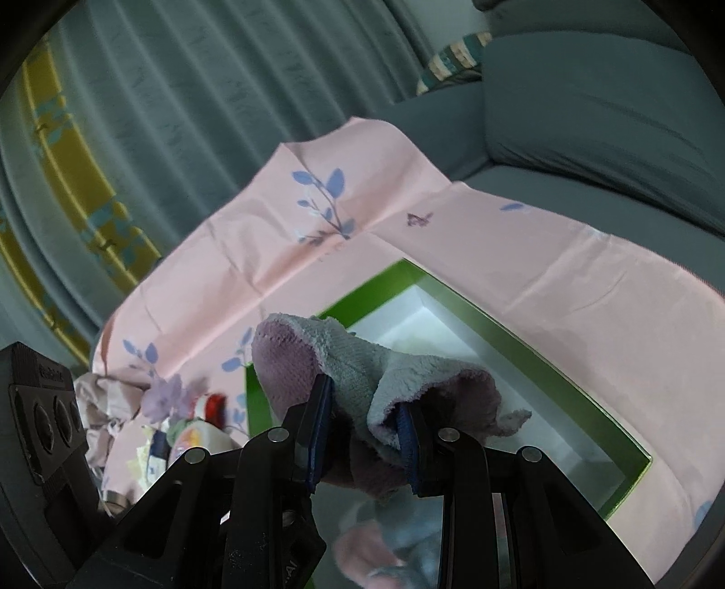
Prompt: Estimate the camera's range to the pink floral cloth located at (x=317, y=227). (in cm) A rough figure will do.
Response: 53 cm

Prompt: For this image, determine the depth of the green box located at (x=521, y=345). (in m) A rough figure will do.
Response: 0.15 m

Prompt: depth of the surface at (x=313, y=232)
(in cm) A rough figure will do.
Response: 54 cm

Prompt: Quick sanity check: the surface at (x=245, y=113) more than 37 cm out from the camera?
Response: Yes

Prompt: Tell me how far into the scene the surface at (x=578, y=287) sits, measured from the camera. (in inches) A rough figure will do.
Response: 9 in

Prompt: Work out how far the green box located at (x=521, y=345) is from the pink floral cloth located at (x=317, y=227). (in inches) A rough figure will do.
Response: 18 in

